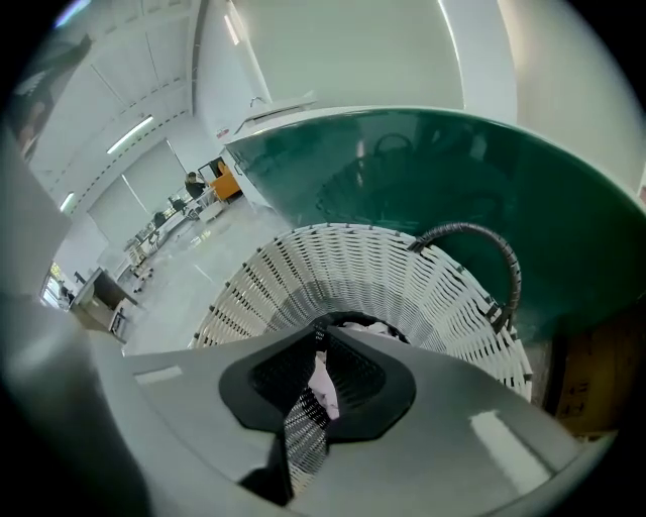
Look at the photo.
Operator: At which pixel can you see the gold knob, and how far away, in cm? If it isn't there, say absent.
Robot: absent
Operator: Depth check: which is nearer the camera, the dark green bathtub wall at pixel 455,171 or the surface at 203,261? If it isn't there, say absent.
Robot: The dark green bathtub wall at pixel 455,171.
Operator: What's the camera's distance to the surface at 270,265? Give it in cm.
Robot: Around 28.7 centimetres.
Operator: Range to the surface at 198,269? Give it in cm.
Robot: Around 119.7 centimetres.
